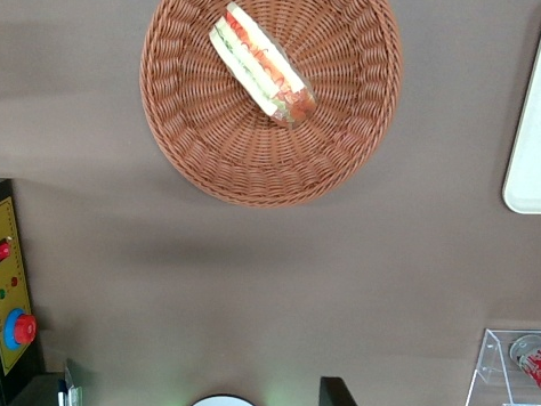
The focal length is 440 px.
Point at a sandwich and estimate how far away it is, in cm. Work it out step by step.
Position in the image: (264, 66)
Endpoints: (240, 82), (280, 50)
Apparent size = sqrt((280 - 240)**2 + (82 - 50)**2) = 51 px
Real size ~ 5.1 cm
Distance = focal length * real size / apparent size = 440 * 5.1 / 51 = 44.0 cm
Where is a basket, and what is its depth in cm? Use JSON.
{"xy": [200, 156], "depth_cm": 55.9}
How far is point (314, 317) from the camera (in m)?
0.68
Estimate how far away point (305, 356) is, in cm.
70.2
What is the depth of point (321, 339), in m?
0.69
